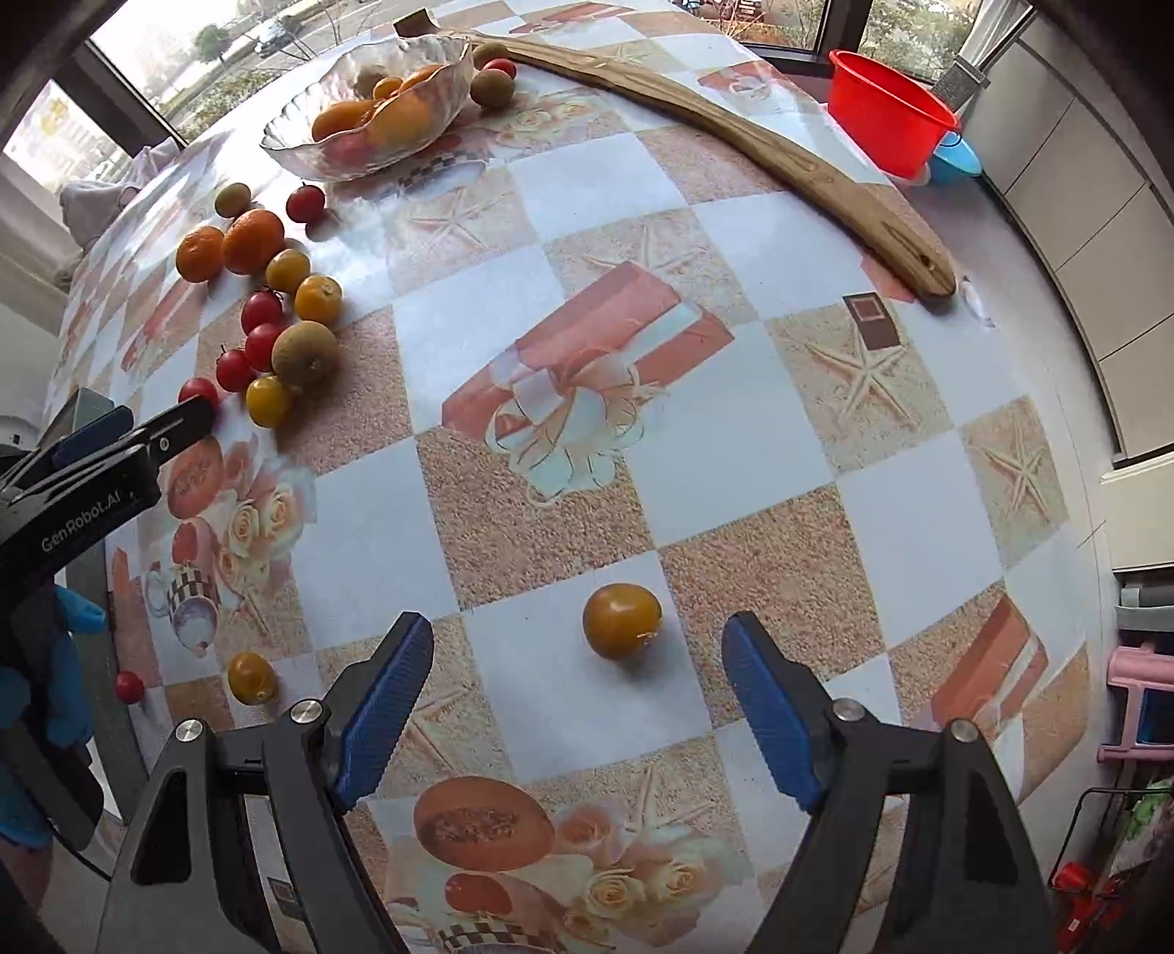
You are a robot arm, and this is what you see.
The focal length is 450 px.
Question: Is the orange-yellow tomato located at (622, 621) narrow enough to fit between fingers with a 40 mm opening? Yes or no?
Answer: Yes.

Question: Given the orange-yellow tomato located at (622, 621), is the small yellow fruit located at (251, 676) left or right of it in the image?
Answer: Left.

